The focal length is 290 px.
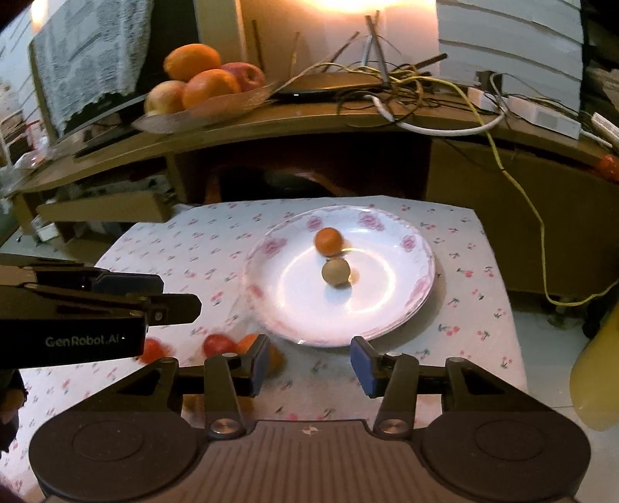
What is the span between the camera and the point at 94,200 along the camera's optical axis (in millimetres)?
471

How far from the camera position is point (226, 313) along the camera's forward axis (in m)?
0.278

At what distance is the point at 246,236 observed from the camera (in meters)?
0.370

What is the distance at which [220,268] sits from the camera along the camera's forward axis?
331 mm

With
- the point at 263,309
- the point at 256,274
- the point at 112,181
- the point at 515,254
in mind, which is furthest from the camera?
the point at 112,181

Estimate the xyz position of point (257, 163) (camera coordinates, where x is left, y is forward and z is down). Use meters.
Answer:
(0.091, 0.448, -0.183)

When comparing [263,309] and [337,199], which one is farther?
[337,199]

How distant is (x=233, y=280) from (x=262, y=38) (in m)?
0.561

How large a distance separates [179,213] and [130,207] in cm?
10.5

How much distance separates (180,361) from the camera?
0.244m

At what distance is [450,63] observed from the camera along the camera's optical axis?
1.443ft

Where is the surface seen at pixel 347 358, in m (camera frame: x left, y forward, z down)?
(-0.029, 0.224, 0.069)

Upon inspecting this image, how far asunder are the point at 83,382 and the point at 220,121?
15.10 inches

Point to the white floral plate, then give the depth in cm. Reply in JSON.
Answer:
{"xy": [387, 310], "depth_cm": 24.1}

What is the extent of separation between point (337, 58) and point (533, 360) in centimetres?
81.3

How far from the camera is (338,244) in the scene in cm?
29.3

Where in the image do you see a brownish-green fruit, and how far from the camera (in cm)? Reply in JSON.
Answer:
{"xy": [336, 272], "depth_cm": 26.3}

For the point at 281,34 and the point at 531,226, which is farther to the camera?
the point at 281,34

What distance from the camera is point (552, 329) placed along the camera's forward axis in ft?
1.575
